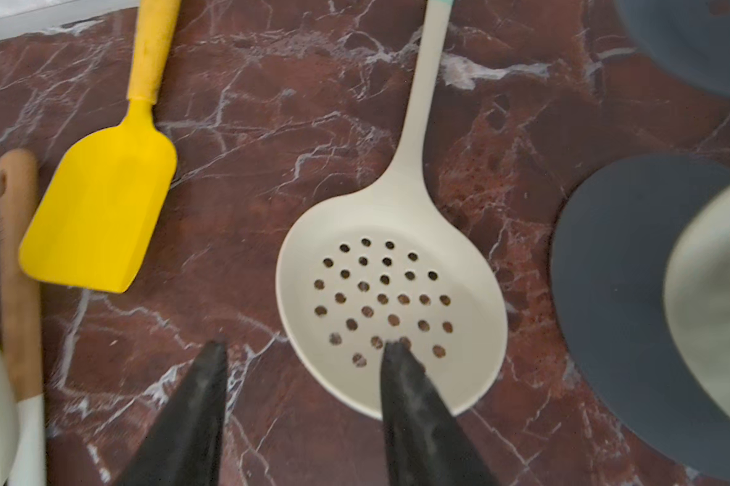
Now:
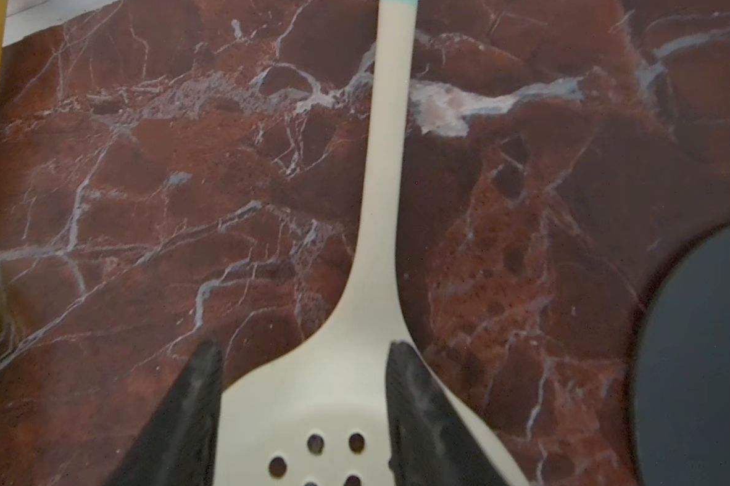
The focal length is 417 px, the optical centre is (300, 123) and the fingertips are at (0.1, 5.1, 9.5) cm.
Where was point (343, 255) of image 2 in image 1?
[389, 149]
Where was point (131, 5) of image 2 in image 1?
out of view
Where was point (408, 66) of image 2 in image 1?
[442, 43]
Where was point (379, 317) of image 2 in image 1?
[410, 183]
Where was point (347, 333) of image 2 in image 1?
[388, 189]
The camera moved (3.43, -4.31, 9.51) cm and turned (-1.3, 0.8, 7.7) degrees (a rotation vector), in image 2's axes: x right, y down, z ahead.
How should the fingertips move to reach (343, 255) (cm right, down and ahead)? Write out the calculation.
Same point in image 1: (389, 149)
Lens distortion: small
With the camera's turn undone = (389, 149) rotated by (1.3, -0.8, -7.7) degrees = (385, 128)
Disparity in y = 128 - 255 = -127 px
Pixels from centre = 128 - 123 = 5 px
Depth = (focal length * move down - pixels from centre * move ahead) / disparity = (417 * (-4.31) - 5 * 9.51) / (-127) = (-1797.27 - 47.55) / (-127) = -1844.82 / (-127) = 14.5 cm
Right of the camera: about 1.5 cm
Down from the camera: about 4.3 cm
Offset = (right, down, depth) - fingertips = (1.5, 4.3, 14.5) - (0.1, 5.1, 9.5) = (1.4, -0.8, 5.0) cm
Between the fingers? no
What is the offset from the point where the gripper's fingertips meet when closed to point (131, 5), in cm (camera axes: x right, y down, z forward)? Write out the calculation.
Same point in image 1: out of view, so can't triangulate
Estimated depth: about 19.4 cm
Right of the camera: about -7.8 cm
Down from the camera: about -5.1 cm
Offset = (right, down, depth) - fingertips = (-7.8, -5.1, 19.4) - (0.1, 5.1, 9.5) = (-7.9, -10.2, 9.9) cm
Between the fingers? no
